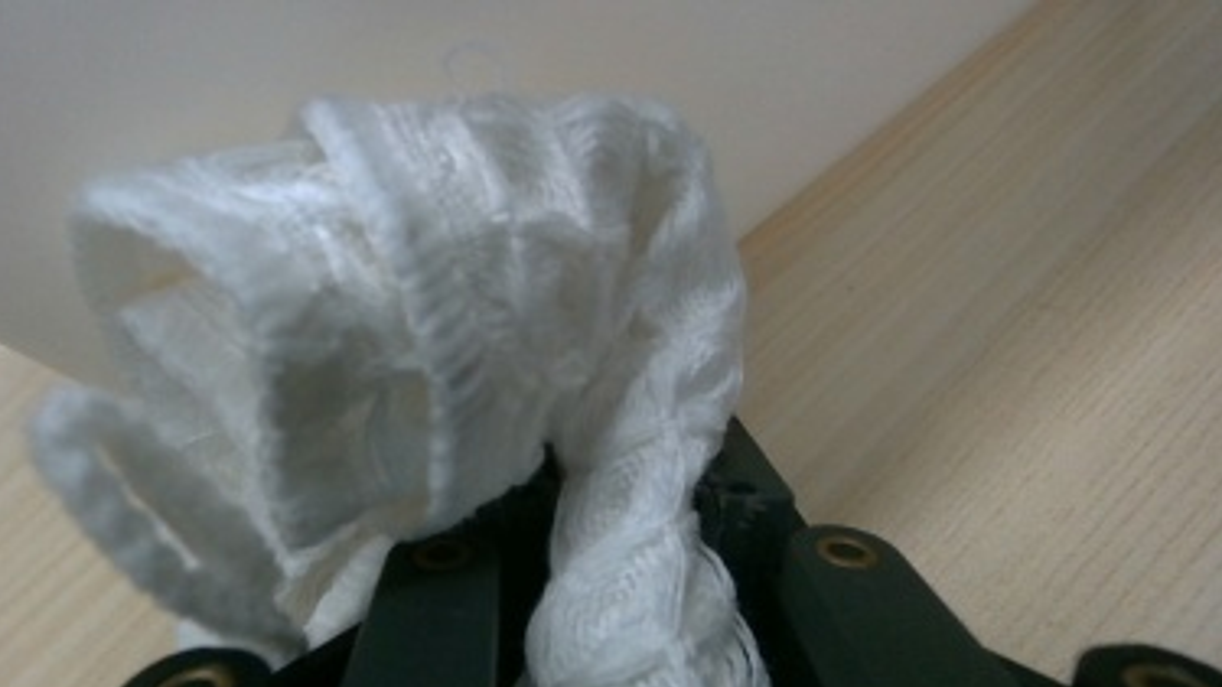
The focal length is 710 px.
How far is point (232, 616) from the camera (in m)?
0.079
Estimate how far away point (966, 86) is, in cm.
15.6
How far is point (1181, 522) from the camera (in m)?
0.108
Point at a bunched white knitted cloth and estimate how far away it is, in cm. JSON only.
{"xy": [425, 294], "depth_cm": 6.1}
